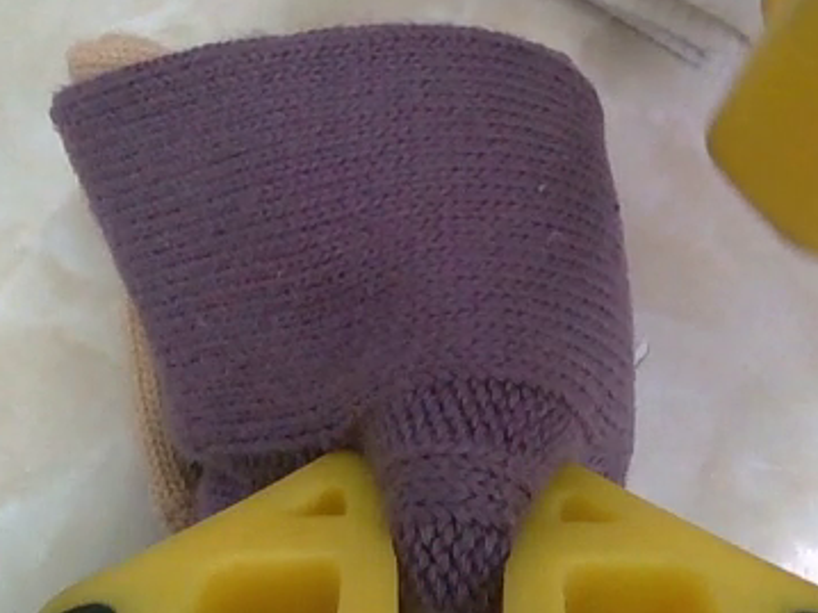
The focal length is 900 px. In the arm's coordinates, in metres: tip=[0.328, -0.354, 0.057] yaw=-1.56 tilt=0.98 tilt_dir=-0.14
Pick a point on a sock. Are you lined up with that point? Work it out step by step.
Sock: pixel (358, 224)
Going straight down, the gripper lands at: (450, 514)
Offset right in the picture ≈ -0.012 m
Offset up in the picture ≈ 0.030 m
Picture right, in the arm's axes = (cos(yaw), sin(yaw)) = (cos(-1.56), sin(-1.56)) = (0.011, -1.000)
Picture up, in the arm's axes = (-sin(yaw), cos(yaw)) = (1.000, 0.011)
Move = offset right · picture right + offset up · picture up = -0.012 · (0.011, -1.000) + 0.030 · (1.000, 0.011) = (0.030, 0.012) m
Target = tip + move = (0.328, -0.354) + (0.030, 0.012) = (0.358, -0.342) m
Distance to move = √(0.030² + 0.012²) = 0.032 m
Lined up (within 0.02 m)? 0.032 ≥ 0.02, so no
